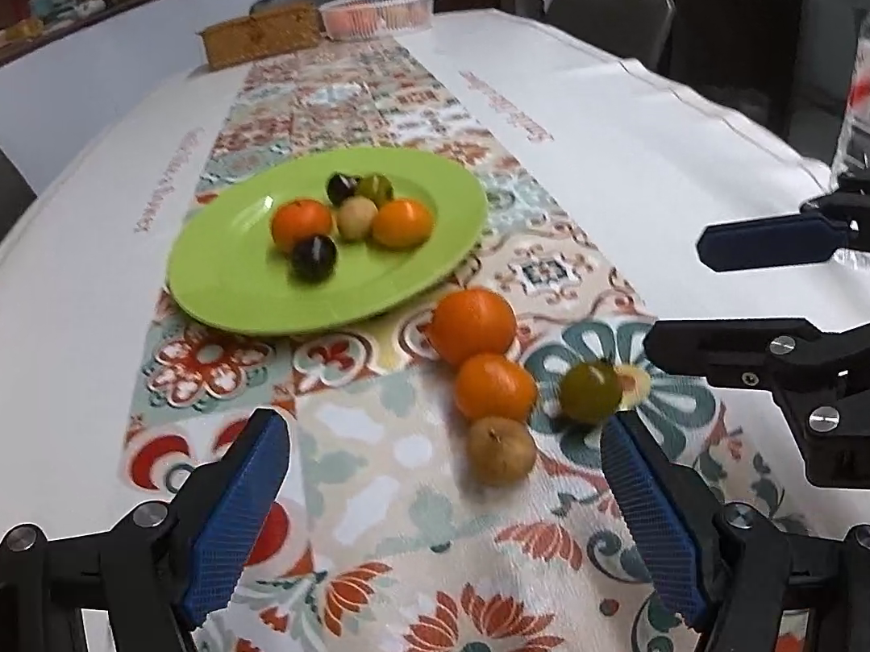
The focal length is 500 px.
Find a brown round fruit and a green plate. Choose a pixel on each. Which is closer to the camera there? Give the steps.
Brown round fruit: at (501, 445), depth ~ 17.6 cm
Green plate: at (228, 274), depth ~ 30.4 cm
Comparison: 17.6 < 30.4
Closer to the camera: brown round fruit
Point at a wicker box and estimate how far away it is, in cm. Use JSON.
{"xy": [281, 31], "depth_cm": 91.0}
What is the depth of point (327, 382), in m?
0.238
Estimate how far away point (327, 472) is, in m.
0.198
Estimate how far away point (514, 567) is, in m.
0.159
